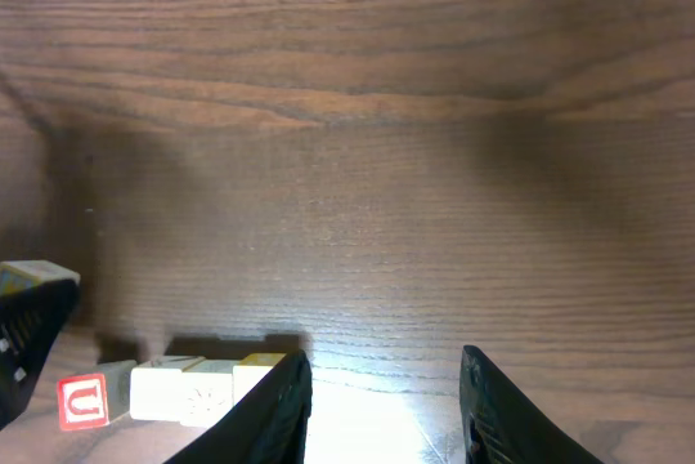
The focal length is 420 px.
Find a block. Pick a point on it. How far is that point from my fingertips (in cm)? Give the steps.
Where the fingertips would meet: at (376, 383), depth ≈ 9.5 cm
Block: at (93, 392), depth ≈ 23.9 cm
Forward = object depth − fingertip depth = 23.9 − 9.5 = 14.4 cm
Right of the fingertips ≈ -16.4 cm
Down from the fingertips ≈ 5.9 cm
Straight-line distance = √(forward² + right² + down²) = √(14.4² + (-16.4)² + 5.9²) = 22.6 cm
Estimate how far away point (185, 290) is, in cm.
27.0
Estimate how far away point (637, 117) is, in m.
0.251
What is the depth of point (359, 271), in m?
0.261
